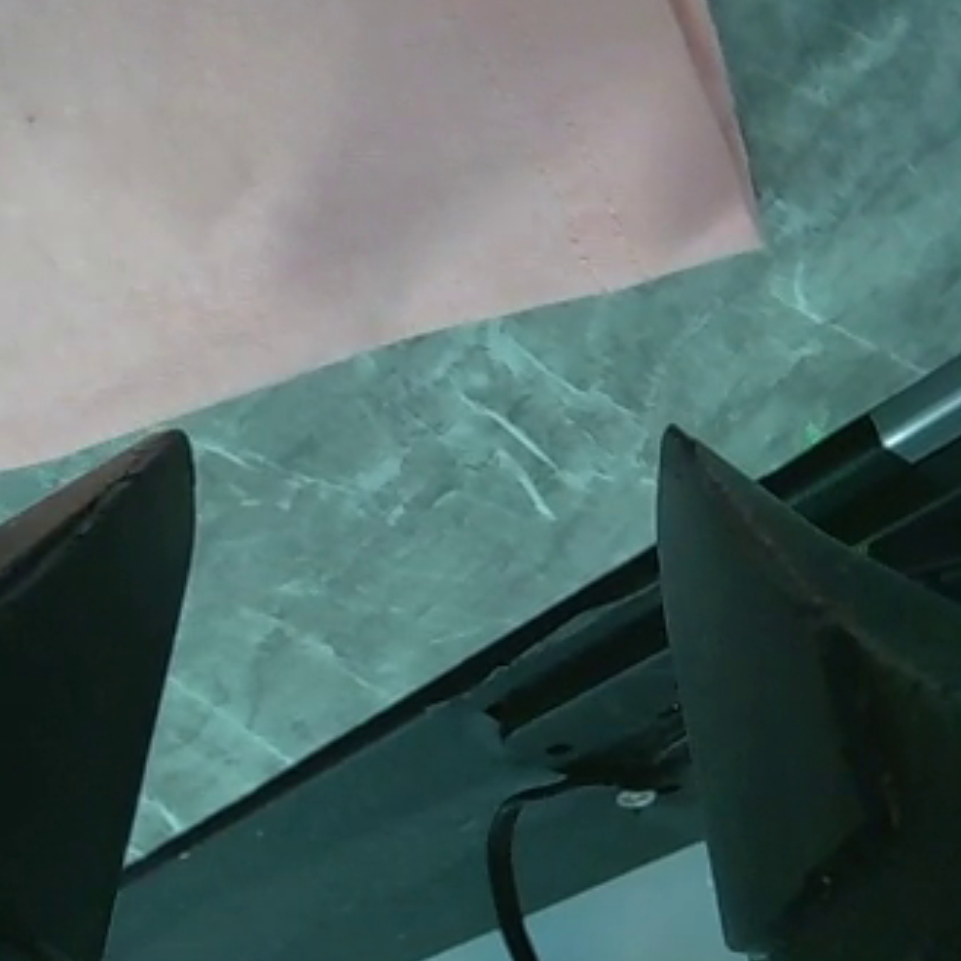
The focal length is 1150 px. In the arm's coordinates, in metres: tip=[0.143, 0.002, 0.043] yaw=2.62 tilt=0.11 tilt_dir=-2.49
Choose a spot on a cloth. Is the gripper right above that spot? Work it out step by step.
Cloth: pixel (51, 36)
Where the gripper would land: (418, 269)
Gap right in the image ≈ -0.045 m
Gap up in the image ≈ 0.042 m
Image right, in the arm's axes = (cos(yaw), sin(yaw)) = (cos(2.62), sin(2.62)) = (-0.867, 0.498)
Image up, in the arm's axes = (-sin(yaw), cos(yaw)) = (-0.498, -0.867)
Move = gap right * image right + gap up * image up = -0.045 * (-0.867, 0.498) + 0.042 * (-0.498, -0.867) = (0.018, -0.059) m
New position = tip + move = (0.143, 0.002) + (0.018, -0.059) = (0.161, -0.057) m
Distance to move = sqrt(0.018^2 + (-0.059)^2) = 0.062 m
Lined up (within 0.02 m)? 0.062 >= 0.02, so no
